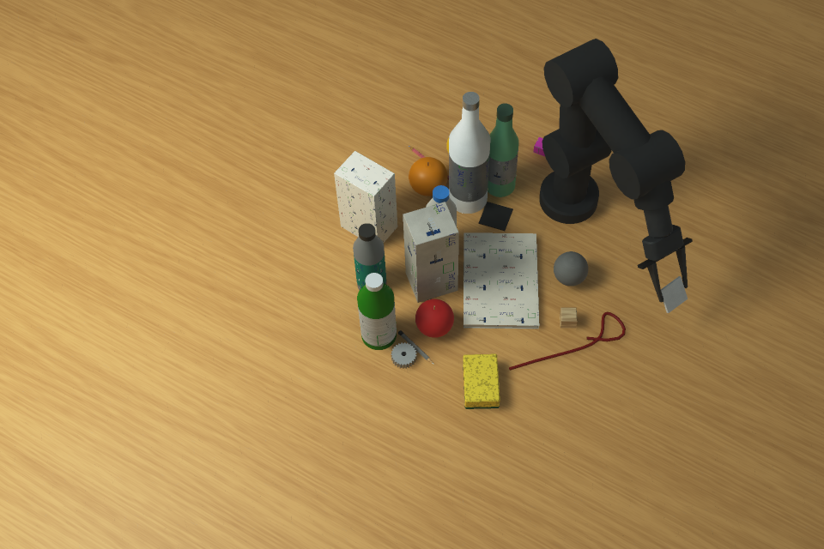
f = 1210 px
[request] Measure pixel [823, 144] to the ball near [571, 268], straight line. Round it.
[reply] 63 cm
[request] depth of the box near [431, 251]
Round it.
[reply] 212 cm
[request] Estimate how far the sponge near [481, 381] lies from the book near [500, 280] in the physical scene. Round it.
[reply] 22 cm
[request] distance from camera to the ball near [571, 268]? Round it.
[reply] 221 cm
